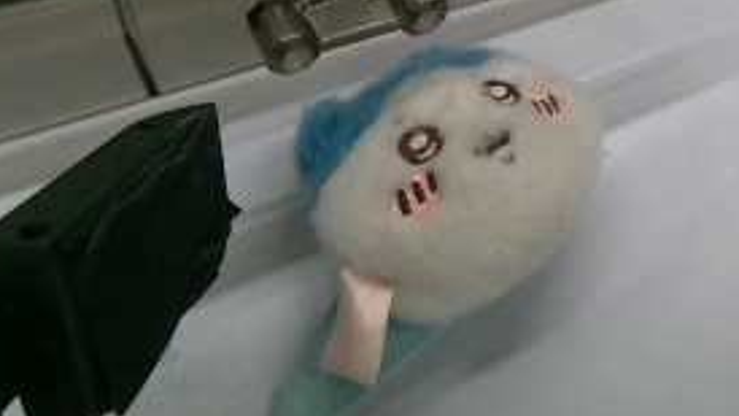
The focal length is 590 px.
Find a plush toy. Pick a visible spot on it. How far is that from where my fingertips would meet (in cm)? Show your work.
Where the fingertips would meet: pixel (506, 163), depth ≈ 11.4 cm
Plush toy: pixel (457, 187), depth ≈ 10.5 cm
Ahead = object depth − fingertip depth = 10.5 − 11.4 = -0.9 cm
Right of the fingertips ≈ -0.9 cm
Down from the fingertips ≈ 0.4 cm
Distance = √(ahead² + right² + down²) = √((-0.9)² + (-0.9)² + 0.4²) = 1.3 cm
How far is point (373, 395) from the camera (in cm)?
11.3
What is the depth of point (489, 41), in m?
0.167
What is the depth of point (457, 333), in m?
0.122
